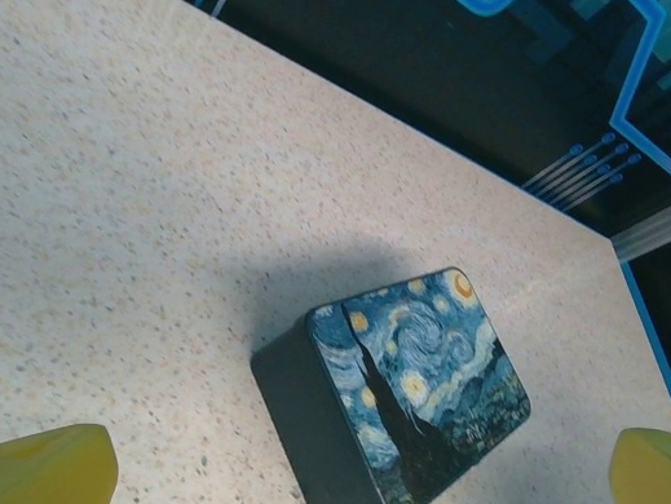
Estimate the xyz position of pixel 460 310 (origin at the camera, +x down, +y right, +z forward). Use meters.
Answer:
(0.045, 0.096, 0.379)

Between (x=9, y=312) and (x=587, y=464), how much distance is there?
539 millimetres

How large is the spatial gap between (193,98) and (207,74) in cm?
3.9

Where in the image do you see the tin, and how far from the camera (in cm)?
(420,385), 31.8 cm

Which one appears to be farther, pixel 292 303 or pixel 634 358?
pixel 634 358

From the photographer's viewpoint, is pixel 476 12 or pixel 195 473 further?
pixel 476 12

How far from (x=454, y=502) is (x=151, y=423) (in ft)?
0.80

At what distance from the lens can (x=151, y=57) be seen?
42.2cm

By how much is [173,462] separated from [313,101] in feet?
1.23

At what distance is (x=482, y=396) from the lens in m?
0.35

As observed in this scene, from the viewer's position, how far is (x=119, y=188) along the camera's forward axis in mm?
346

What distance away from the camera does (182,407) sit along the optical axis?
300 mm

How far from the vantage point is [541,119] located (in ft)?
2.15

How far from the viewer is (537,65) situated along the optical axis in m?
0.59

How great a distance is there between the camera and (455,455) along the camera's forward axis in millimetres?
307

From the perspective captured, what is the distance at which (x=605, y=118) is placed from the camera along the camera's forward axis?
25.95 inches

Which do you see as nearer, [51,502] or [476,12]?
[51,502]

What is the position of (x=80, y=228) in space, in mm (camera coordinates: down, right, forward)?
(-15, -158, 317)
